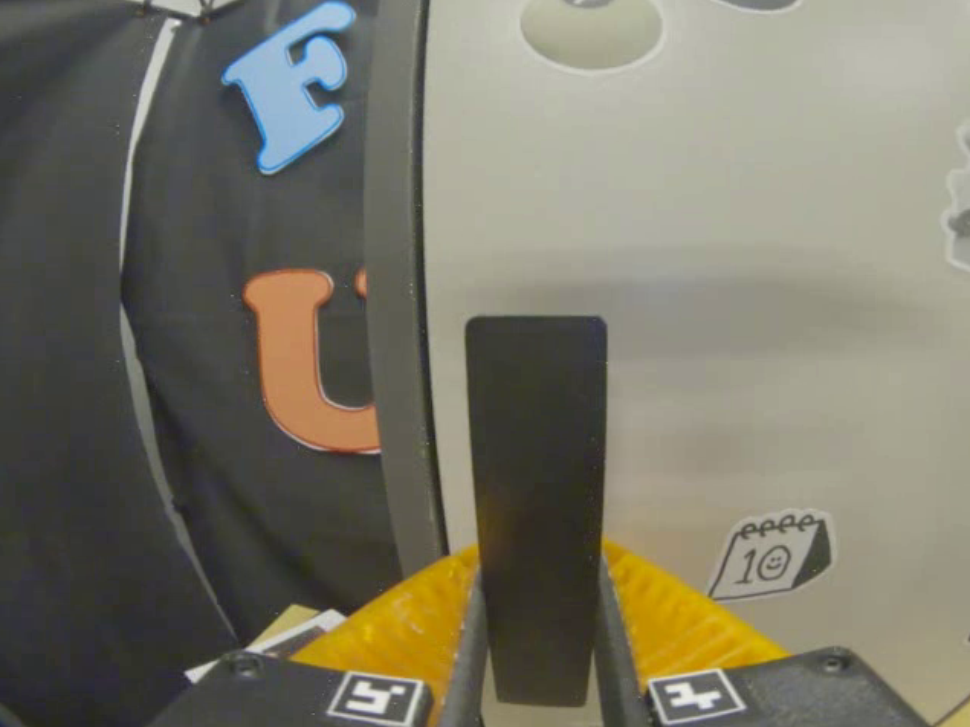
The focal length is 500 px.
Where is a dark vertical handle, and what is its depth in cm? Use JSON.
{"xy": [533, 353], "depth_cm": 10.5}
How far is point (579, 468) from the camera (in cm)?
10.6
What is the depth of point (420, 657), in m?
0.079
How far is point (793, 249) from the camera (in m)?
0.133
